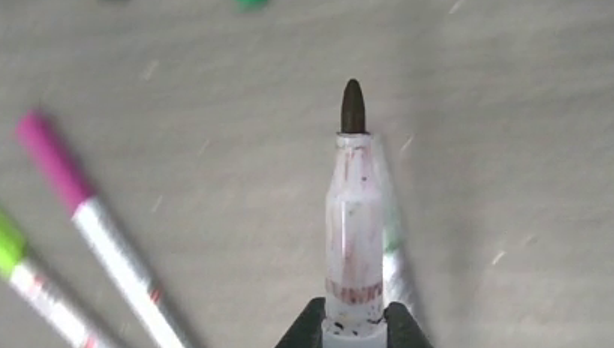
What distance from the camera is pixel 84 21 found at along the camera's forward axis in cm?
26.6

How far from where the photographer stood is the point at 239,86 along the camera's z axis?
247mm

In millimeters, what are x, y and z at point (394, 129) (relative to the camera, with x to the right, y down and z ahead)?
(31, -15, 229)

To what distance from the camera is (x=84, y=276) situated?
0.963 ft

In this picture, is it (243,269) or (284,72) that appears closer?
(284,72)

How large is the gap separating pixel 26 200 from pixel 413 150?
175 millimetres

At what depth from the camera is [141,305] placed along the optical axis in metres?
0.274

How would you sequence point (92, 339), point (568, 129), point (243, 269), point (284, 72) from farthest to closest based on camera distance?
point (92, 339), point (243, 269), point (284, 72), point (568, 129)

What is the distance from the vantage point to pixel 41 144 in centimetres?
27.4

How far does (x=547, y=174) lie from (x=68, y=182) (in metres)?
0.187

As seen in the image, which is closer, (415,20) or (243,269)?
(415,20)

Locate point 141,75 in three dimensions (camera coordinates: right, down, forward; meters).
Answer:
(-0.063, -0.037, 0.262)

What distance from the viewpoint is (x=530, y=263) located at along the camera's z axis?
22.0cm

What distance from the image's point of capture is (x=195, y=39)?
250 mm

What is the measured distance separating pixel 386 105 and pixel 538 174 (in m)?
0.057

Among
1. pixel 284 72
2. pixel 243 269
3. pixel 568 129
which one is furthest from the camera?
pixel 243 269

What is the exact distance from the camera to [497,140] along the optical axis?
21.6cm

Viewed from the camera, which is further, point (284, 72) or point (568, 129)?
point (284, 72)

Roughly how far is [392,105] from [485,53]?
0.118 feet

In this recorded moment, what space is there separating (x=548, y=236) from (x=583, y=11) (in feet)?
0.242

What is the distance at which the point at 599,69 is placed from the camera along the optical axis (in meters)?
0.201

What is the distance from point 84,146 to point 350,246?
0.606 feet

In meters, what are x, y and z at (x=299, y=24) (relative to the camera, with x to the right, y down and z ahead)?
(-0.002, -0.052, 0.234)
